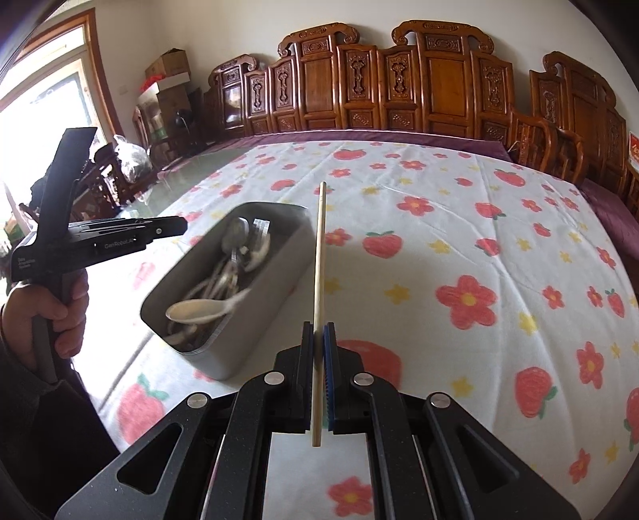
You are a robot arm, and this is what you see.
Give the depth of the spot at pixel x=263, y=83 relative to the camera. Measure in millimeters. About 1230 millimeters
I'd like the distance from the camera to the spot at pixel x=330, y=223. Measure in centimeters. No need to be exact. About 34 centimeters
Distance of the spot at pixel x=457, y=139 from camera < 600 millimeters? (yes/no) No
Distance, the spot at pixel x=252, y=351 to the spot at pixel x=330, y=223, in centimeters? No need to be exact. About 20 centimeters
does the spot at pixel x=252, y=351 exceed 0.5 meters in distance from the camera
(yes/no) No
